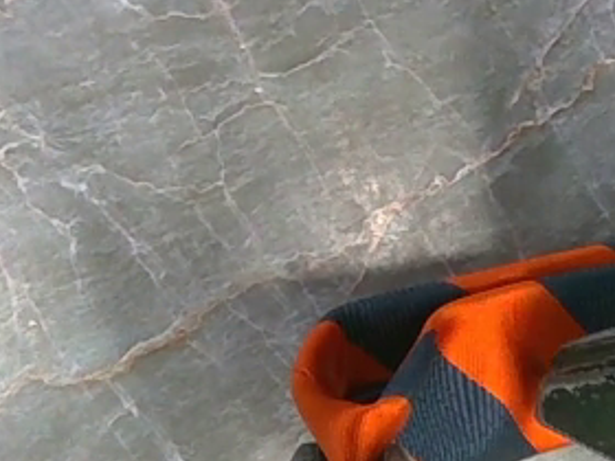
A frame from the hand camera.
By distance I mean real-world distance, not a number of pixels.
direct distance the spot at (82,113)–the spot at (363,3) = 2 inches
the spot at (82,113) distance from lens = 7 inches
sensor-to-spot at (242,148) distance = 7 inches
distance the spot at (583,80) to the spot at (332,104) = 2 inches
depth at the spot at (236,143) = 7 inches
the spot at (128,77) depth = 7 inches
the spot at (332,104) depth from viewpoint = 7 inches
